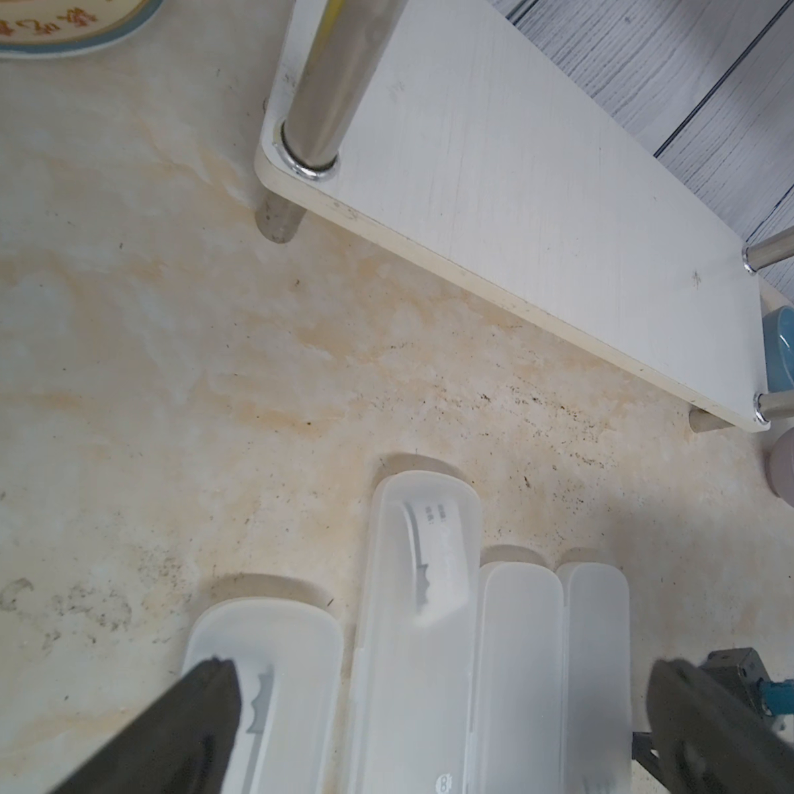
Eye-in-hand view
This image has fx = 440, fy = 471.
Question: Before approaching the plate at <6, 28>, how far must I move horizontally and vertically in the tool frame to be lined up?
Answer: left 186 mm / up 144 mm

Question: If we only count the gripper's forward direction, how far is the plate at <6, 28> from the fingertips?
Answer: 186 mm

